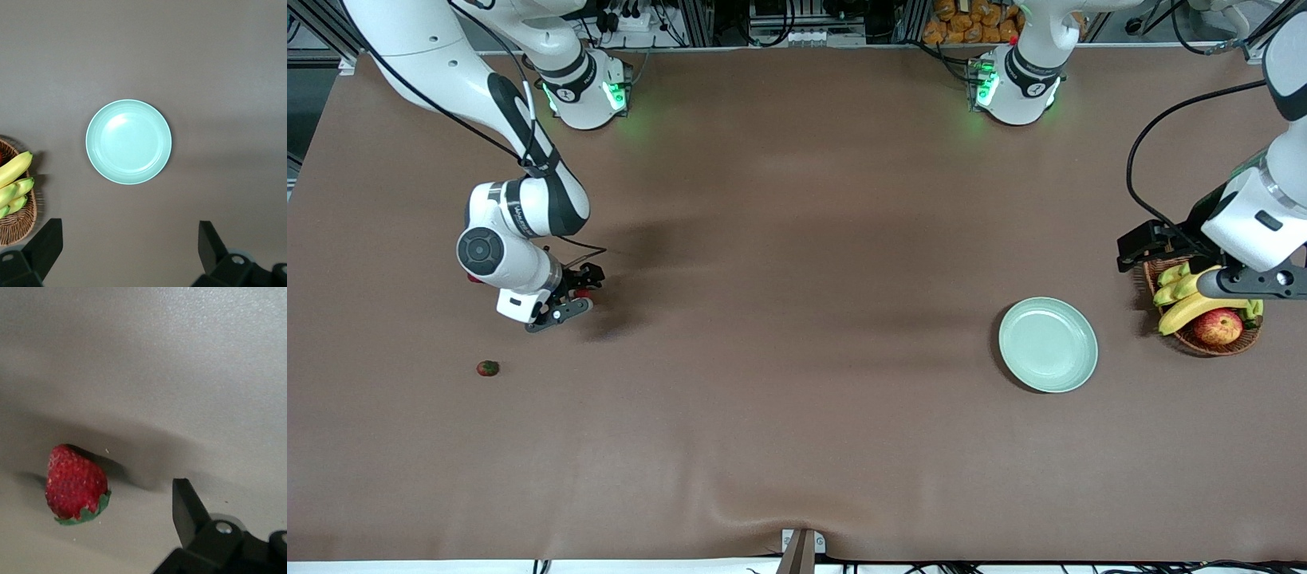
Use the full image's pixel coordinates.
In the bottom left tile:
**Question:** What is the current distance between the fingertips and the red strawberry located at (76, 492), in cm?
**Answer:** 3.3 centimetres

